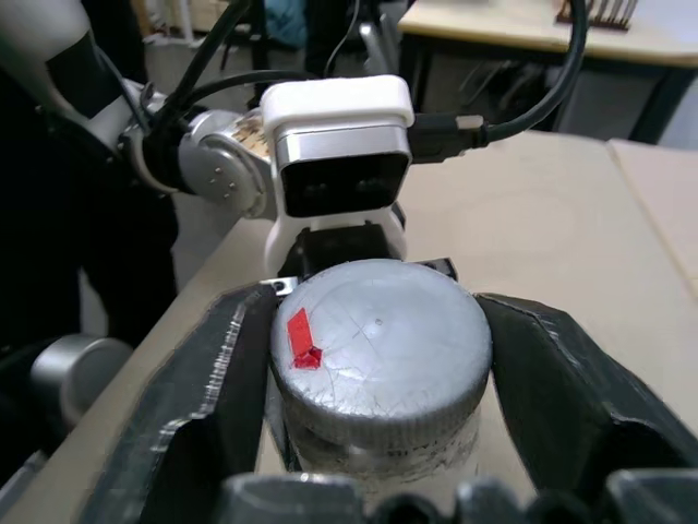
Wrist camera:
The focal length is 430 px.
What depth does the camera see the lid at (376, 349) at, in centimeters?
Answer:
8.6
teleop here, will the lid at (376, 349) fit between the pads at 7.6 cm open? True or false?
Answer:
True
